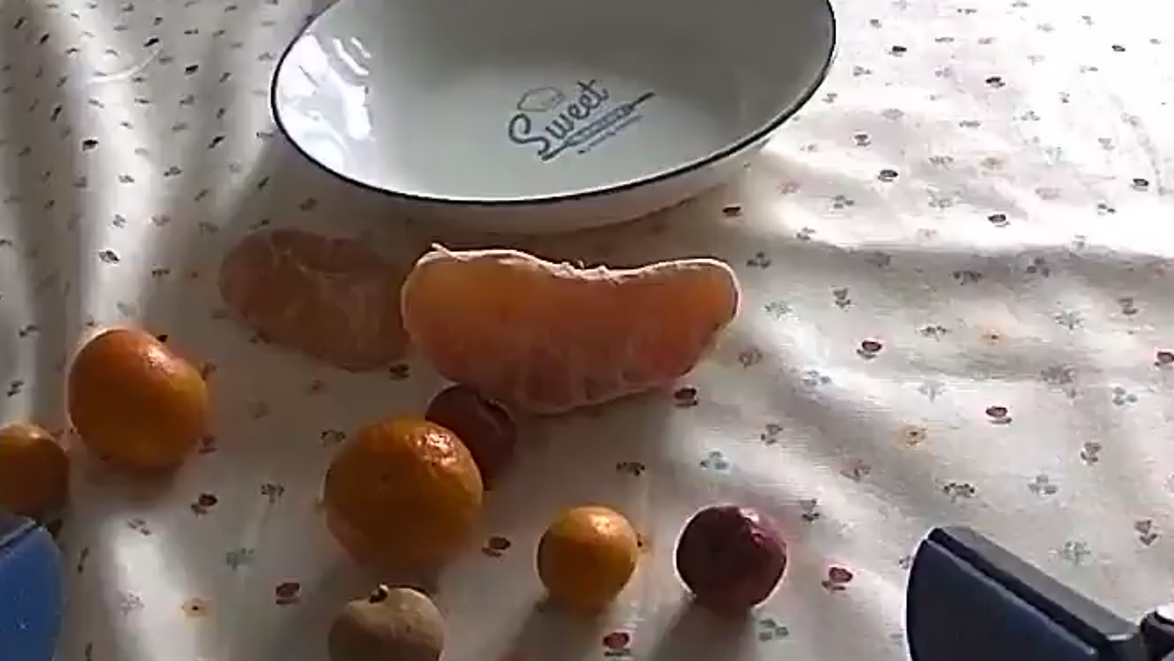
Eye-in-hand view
How long is the peeled orange citrus segment located at (551, 335) physically? A rough figure will do.
=> 9 centimeters
What's the grasp width for the peeled orange citrus segment located at (551, 335)? A rough figure will do.
=> 4 centimeters
Which is closer: the brown fruit located at (385, 640), the white bowl?
=> the brown fruit
What's the depth of the peeled orange citrus segment located at (551, 335) in this frame? A rough figure will do.
=> 36 centimeters
